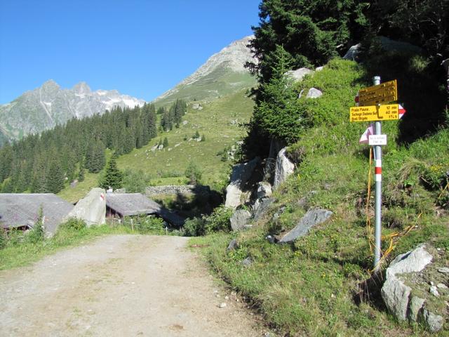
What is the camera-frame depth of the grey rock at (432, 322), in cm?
410.9
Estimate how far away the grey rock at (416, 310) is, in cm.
435.9
